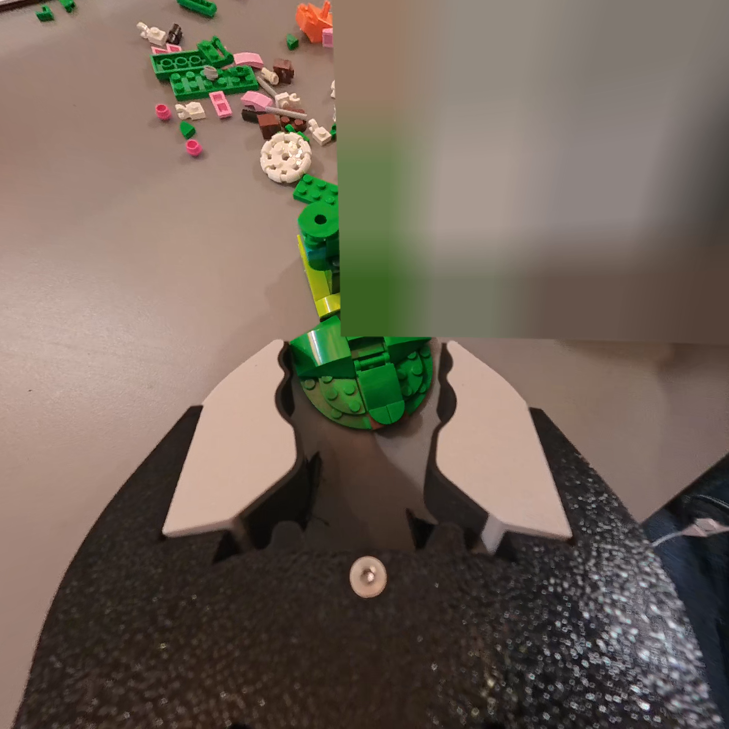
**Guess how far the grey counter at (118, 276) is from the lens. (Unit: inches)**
5.7

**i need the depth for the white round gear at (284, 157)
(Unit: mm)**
171

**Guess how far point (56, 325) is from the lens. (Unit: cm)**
13.5

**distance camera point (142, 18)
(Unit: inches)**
7.6

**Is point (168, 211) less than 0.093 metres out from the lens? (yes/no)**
no

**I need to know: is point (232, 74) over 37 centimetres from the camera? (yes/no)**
no

